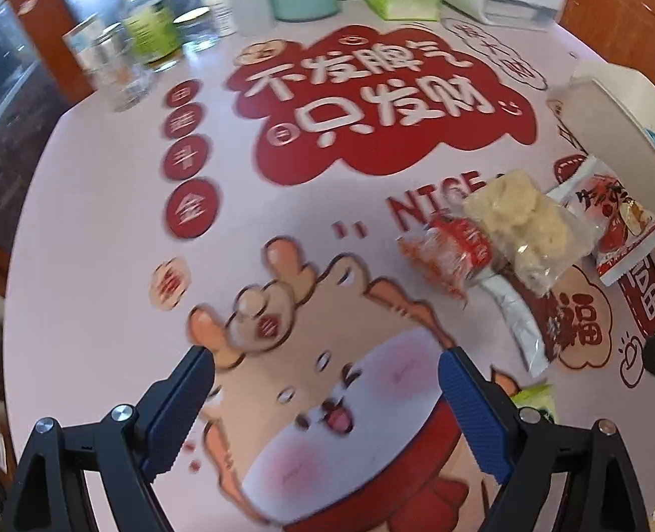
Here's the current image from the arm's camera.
1. whats closer to the camera the spot at pixel 226,213 or the spot at pixel 286,101
the spot at pixel 226,213
2. Please report the distance between the lens and the spot at pixel 96,131. Report lengths in centimetres.
approximately 32 centimetres
3. What depth would a depth sensor at the camera report for the spot at pixel 245,496? Report lengths in centimetres.
approximately 15 centimetres
4. Can you tell me which is farther away, the spot at pixel 308,300 or the spot at pixel 289,154?
the spot at pixel 289,154
5. Need depth of the spot at pixel 92,324 from the camera. Report lengths in centimetres.
approximately 21 centimetres
6. Measure the straight-line distance from the spot at pixel 96,131 to the spot at pixel 308,300. Report lengths in centimetres.
approximately 40 centimetres
